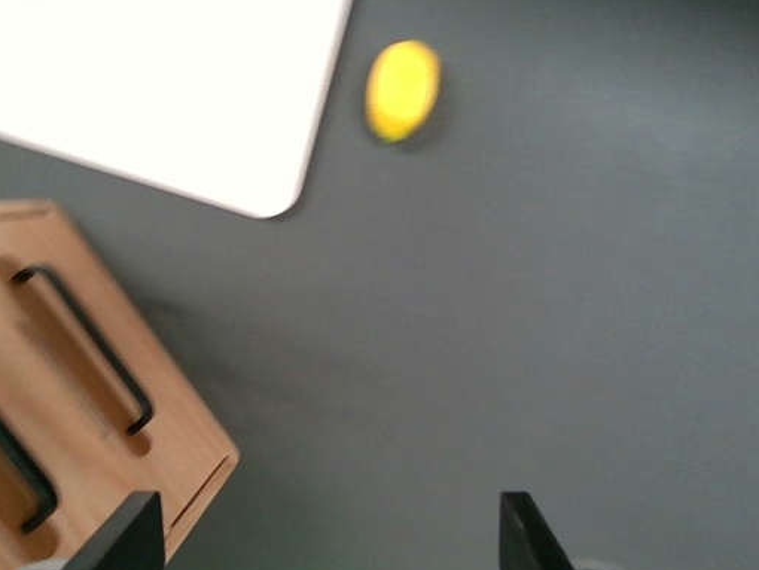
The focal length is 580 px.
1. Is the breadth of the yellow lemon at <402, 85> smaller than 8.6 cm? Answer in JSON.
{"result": true}
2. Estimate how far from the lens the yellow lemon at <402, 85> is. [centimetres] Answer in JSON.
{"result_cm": 49.2}
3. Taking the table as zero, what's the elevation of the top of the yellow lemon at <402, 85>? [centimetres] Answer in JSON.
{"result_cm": 4.2}
